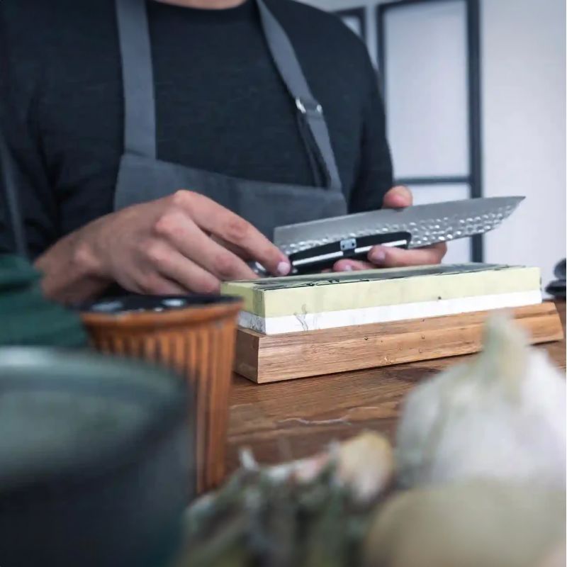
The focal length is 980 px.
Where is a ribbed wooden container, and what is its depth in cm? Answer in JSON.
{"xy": [188, 356], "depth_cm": 42.1}
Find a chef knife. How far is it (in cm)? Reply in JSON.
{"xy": [389, 229], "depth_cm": 80.1}
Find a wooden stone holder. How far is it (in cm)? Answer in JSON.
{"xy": [379, 344], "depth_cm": 62.0}
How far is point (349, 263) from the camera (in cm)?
78.2
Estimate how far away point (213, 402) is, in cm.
43.6
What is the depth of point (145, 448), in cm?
35.1
